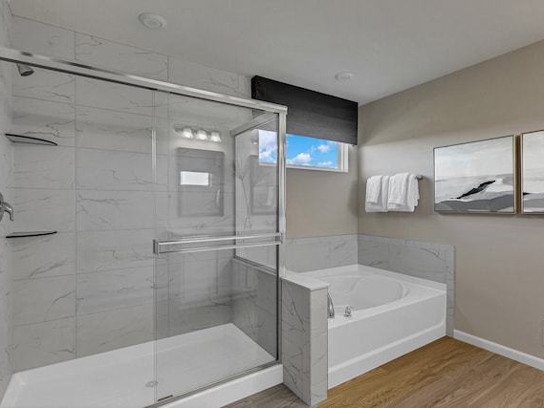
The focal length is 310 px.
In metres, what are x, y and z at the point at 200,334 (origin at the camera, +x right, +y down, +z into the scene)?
(-0.44, 0.80, 1.90)

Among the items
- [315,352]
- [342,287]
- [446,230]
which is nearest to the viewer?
[315,352]

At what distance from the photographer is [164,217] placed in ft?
5.97

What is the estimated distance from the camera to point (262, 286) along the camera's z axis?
2.12m

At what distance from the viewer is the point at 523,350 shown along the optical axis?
2.22m

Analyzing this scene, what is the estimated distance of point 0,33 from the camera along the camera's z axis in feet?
5.72

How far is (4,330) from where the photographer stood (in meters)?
1.79

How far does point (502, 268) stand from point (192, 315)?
2307 millimetres

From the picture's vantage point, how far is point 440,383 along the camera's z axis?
2.02m

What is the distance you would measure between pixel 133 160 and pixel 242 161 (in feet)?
2.92

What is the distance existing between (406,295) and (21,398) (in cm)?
276

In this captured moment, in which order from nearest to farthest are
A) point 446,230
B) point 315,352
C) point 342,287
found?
1. point 315,352
2. point 446,230
3. point 342,287

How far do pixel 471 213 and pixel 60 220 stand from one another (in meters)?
3.09

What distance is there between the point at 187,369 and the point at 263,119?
162 cm

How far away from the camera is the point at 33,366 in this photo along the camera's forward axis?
6.66 ft

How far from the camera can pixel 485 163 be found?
2.41 m

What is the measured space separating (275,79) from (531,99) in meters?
1.99

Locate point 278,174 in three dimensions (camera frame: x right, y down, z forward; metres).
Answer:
(0.05, -0.21, 2.14)

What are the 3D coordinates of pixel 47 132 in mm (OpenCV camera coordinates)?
(-1458, -466, 2055)

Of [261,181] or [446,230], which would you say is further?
[446,230]

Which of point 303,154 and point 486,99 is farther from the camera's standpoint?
point 303,154

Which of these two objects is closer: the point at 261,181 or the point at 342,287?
the point at 261,181

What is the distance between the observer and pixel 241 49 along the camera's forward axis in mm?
2338
